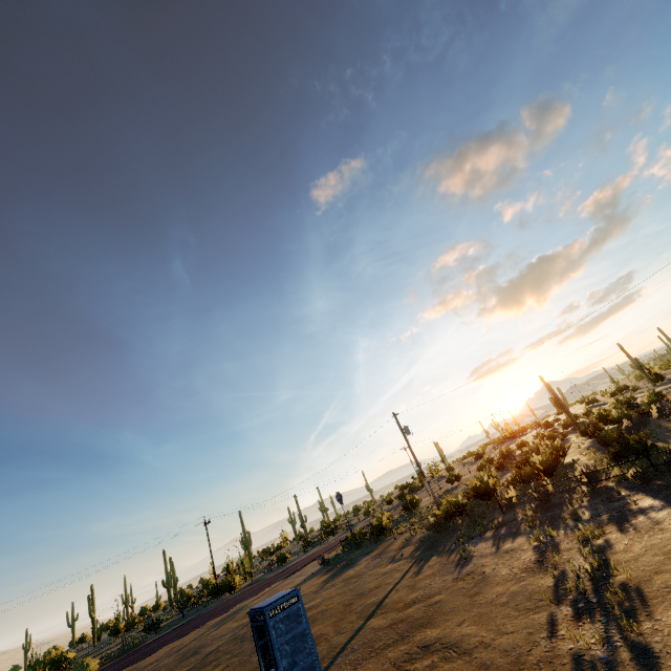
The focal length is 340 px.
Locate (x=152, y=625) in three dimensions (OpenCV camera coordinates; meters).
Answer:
(-18.78, 29.76, 34.44)

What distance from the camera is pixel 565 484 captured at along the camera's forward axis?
750 inches

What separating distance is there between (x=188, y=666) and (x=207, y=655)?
3.11 feet

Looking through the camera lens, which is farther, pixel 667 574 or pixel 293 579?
pixel 293 579

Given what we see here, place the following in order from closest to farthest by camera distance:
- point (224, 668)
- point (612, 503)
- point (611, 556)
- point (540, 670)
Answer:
point (540, 670) < point (611, 556) < point (612, 503) < point (224, 668)

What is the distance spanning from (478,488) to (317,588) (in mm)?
12949

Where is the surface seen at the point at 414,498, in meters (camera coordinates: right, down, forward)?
(8.68, 17.87, 36.78)

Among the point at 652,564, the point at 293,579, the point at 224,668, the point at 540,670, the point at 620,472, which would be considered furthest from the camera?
the point at 293,579

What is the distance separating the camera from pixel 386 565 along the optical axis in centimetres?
1941

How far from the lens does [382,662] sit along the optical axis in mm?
9273

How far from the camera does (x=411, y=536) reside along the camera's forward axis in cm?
2355

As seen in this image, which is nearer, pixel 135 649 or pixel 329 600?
pixel 329 600

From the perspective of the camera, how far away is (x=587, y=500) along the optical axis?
15.2 meters

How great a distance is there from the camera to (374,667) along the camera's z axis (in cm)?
917

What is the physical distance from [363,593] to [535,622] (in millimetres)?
10347

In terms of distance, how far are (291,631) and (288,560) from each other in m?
40.6

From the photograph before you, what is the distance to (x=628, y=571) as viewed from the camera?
834cm

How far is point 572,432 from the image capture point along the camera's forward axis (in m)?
44.4

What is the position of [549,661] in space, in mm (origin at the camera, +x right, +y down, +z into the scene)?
(4164, 6322, 6516)

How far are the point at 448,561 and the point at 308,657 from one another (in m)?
10.1

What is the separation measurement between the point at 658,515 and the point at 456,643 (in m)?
7.69

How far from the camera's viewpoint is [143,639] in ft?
103

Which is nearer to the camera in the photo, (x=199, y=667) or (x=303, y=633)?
(x=303, y=633)
